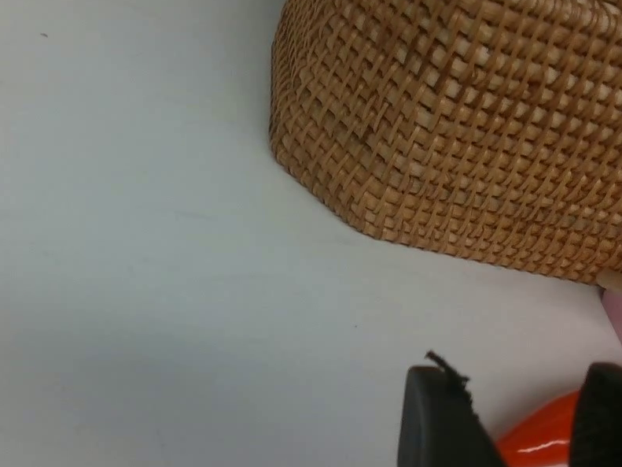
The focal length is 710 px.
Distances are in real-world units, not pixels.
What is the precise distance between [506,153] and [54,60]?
20.5 cm

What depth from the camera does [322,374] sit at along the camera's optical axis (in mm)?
255

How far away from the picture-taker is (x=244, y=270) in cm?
27.6

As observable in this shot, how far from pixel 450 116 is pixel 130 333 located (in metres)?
0.14

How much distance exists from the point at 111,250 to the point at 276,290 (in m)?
0.07

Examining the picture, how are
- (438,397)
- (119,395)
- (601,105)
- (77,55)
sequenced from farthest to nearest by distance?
(77,55) > (601,105) > (119,395) > (438,397)

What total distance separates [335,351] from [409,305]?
0.153ft

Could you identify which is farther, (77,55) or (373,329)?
(77,55)

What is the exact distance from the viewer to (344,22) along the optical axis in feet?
0.93

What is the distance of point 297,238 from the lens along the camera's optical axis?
0.30 metres

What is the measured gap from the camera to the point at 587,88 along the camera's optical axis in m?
0.27

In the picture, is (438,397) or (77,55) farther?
(77,55)

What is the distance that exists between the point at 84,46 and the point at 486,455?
1.010ft

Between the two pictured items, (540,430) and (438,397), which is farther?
(540,430)

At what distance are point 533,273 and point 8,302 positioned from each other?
0.763 ft

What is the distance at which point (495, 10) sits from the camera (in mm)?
246

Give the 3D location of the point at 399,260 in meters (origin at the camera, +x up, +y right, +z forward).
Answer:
(-0.012, 0.038, 0.314)

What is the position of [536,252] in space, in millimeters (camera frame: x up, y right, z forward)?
(-8, 100, 329)

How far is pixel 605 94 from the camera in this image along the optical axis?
0.27 m

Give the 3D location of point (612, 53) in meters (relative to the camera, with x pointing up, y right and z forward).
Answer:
(0.062, 0.104, 0.259)

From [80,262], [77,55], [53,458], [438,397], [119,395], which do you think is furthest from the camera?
[77,55]

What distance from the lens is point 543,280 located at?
34.1 cm

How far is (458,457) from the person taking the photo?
0.291ft
